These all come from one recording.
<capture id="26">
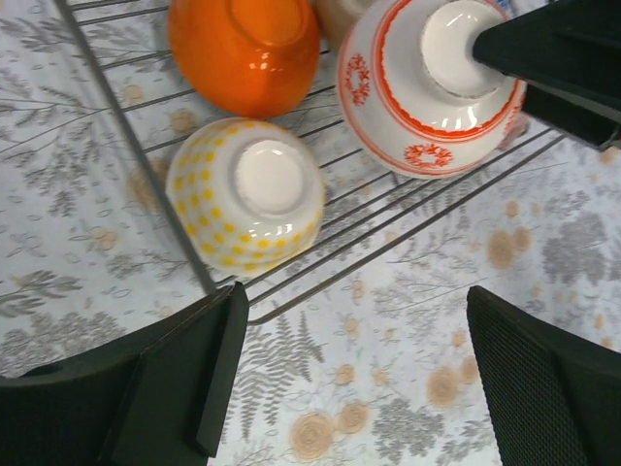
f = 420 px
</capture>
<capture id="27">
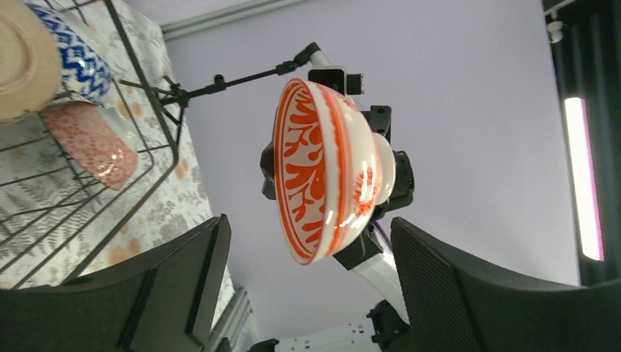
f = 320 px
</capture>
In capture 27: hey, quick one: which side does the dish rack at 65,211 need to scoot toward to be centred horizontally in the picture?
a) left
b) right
b)

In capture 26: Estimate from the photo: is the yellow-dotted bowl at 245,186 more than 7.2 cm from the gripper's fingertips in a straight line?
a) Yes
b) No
a)

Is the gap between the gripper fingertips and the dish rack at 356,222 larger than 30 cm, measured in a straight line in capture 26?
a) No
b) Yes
a)

